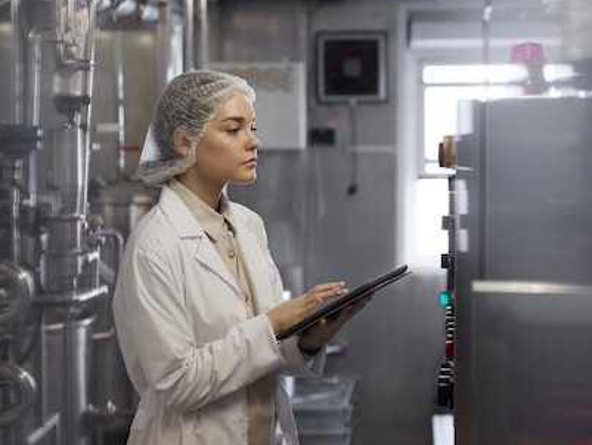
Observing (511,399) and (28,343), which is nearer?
(511,399)

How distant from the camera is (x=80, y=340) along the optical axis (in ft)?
14.5

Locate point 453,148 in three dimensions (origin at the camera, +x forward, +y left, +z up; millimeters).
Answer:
(2382, -334, 156)

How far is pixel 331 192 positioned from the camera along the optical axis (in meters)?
6.01

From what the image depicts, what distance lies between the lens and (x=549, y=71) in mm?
3192

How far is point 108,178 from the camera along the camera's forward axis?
194 inches

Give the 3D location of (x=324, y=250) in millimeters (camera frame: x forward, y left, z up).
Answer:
(6022, -150, -150)

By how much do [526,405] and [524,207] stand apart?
264 mm

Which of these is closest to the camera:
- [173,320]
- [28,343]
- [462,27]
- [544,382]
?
[544,382]

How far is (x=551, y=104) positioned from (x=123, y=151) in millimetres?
3613

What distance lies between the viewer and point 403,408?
6027 millimetres

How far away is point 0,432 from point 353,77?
8.49ft

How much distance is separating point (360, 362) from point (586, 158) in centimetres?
462

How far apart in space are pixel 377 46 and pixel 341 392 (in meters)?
1.78

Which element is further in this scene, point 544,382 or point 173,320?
point 173,320

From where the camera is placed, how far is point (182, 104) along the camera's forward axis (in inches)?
95.0

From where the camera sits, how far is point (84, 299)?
165 inches

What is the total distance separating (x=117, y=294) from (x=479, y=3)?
152 inches

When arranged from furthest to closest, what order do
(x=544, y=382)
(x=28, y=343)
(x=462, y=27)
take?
(x=462, y=27) → (x=28, y=343) → (x=544, y=382)

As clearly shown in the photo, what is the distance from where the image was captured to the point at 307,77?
5.94 meters

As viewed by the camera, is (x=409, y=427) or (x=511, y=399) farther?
(x=409, y=427)

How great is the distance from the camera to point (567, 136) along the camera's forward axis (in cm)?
148

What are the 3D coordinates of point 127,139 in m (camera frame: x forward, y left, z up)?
(5.02, 0.75, 0.37)
